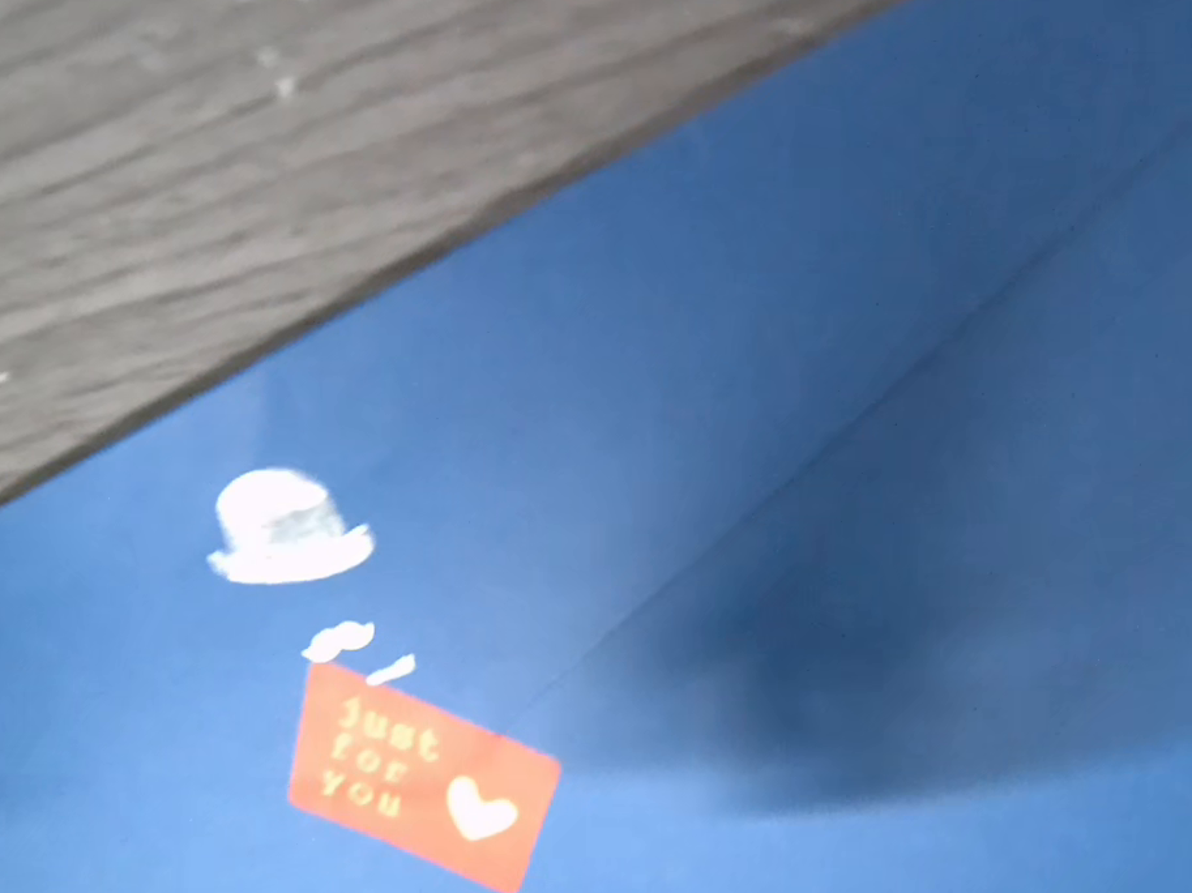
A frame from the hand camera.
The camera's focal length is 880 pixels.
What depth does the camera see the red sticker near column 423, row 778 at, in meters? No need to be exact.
The camera is 0.13 meters from the red sticker near column 423, row 778.

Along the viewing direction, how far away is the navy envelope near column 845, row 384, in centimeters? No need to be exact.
Around 9 centimeters.

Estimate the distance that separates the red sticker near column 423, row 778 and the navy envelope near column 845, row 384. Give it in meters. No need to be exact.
About 0.08 meters, straight-line.

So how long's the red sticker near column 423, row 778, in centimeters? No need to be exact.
4 centimeters end to end.

